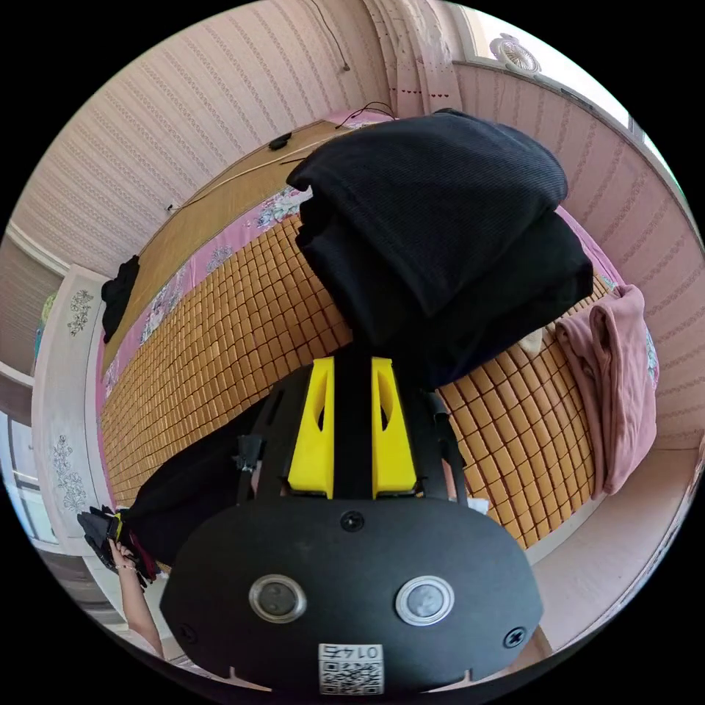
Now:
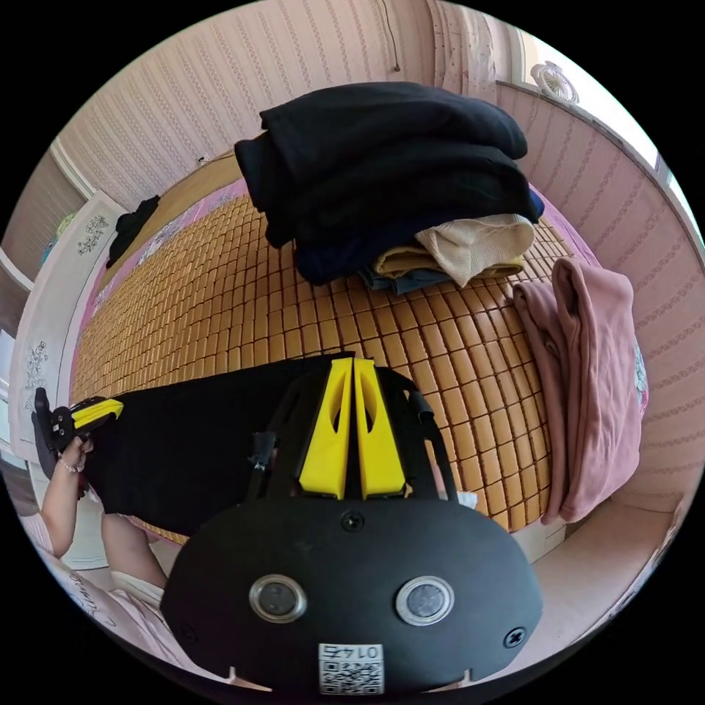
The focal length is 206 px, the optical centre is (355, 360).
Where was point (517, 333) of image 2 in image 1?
[562, 365]
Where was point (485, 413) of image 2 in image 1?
[548, 440]
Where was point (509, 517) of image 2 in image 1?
[570, 503]
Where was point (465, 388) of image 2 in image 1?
[534, 426]
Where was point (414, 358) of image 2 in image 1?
[495, 414]
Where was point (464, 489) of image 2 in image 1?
[541, 496]
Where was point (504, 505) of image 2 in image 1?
[566, 497]
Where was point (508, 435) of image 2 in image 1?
[565, 449]
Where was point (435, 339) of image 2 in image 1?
[507, 393]
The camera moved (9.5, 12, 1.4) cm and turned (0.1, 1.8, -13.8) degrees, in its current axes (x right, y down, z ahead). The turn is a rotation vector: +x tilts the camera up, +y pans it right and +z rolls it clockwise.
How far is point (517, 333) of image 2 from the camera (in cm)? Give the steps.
Same point in image 1: (562, 365)
Lens distortion: too large to triangulate
Depth ≈ 22.2 cm
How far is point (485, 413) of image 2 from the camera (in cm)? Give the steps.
Same point in image 1: (548, 440)
Lens distortion: too large to triangulate
Depth ≈ 20.0 cm
